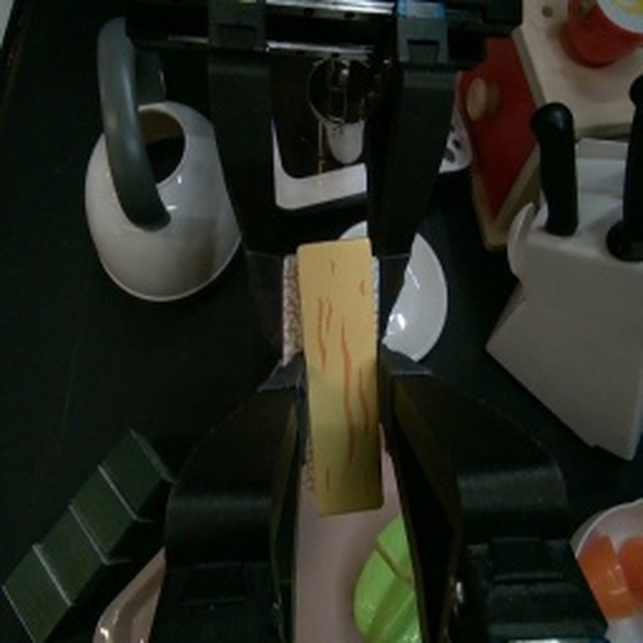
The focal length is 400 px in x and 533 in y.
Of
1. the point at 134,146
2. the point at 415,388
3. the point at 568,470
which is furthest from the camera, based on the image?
the point at 568,470

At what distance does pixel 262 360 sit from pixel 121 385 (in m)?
0.10

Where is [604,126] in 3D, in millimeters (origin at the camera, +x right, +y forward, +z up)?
(169, 235, 87)

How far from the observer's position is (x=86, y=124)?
362 mm

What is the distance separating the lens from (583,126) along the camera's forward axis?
0.769 ft

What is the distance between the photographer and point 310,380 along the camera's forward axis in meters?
0.13

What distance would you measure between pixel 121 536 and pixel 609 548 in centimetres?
29.4

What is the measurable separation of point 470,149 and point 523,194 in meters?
0.07

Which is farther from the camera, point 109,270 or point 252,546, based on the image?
point 109,270

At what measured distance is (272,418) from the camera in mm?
96

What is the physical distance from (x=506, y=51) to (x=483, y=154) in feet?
0.21

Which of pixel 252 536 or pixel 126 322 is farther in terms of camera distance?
pixel 126 322

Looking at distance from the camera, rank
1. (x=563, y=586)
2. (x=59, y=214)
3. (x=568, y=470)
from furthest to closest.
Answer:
(x=59, y=214) → (x=568, y=470) → (x=563, y=586)

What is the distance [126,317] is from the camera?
0.30 meters

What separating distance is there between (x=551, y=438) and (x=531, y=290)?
10.1 cm

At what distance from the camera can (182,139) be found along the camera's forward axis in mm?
345

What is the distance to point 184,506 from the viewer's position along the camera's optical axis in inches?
2.83

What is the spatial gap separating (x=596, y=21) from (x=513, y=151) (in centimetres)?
7.6

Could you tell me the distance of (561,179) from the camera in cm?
19.2

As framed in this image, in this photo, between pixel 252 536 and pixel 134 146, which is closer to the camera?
pixel 252 536

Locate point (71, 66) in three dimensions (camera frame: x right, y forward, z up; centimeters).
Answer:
(-24.9, 38.6, 18.7)

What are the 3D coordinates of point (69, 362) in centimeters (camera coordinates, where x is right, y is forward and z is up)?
(-18.8, 28.8, -2.4)

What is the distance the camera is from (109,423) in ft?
0.91
